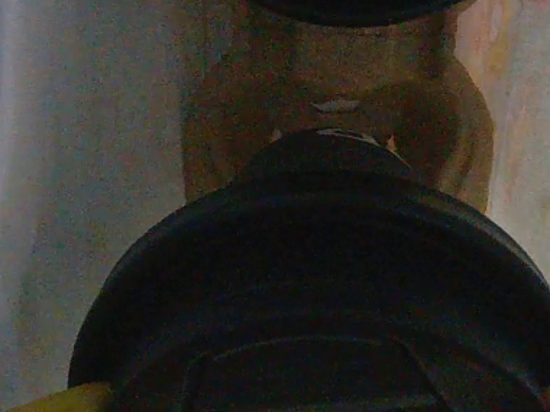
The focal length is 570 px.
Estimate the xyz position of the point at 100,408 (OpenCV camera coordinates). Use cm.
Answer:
(-2.6, 3.0, 8.5)

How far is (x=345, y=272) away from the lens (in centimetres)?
7.4

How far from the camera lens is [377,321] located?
0.068 m

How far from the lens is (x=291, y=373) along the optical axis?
7.1 centimetres

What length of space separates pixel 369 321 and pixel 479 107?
0.463 ft

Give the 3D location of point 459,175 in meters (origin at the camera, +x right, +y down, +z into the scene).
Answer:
(0.063, -0.010, 0.189)

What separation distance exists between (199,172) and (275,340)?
0.441 ft

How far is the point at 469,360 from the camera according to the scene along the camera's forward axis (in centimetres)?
6.9

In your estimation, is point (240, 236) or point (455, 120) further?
point (455, 120)

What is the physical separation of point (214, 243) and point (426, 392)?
0.117 ft

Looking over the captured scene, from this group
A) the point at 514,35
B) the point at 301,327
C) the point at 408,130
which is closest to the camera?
the point at 301,327

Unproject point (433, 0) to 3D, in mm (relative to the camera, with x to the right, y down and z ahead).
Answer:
(29, -38, 103)

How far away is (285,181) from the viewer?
84 mm

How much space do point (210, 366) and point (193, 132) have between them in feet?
0.426

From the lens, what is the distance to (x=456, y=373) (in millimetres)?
70

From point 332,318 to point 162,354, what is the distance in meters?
0.022

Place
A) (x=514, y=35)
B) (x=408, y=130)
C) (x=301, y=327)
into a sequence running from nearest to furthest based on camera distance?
1. (x=301, y=327)
2. (x=514, y=35)
3. (x=408, y=130)

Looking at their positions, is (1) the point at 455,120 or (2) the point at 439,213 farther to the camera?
(1) the point at 455,120

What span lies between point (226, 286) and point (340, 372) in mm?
19

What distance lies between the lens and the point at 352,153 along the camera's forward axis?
128 millimetres

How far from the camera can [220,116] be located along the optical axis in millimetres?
193

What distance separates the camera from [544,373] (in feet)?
0.279

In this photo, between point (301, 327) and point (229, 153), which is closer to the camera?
point (301, 327)
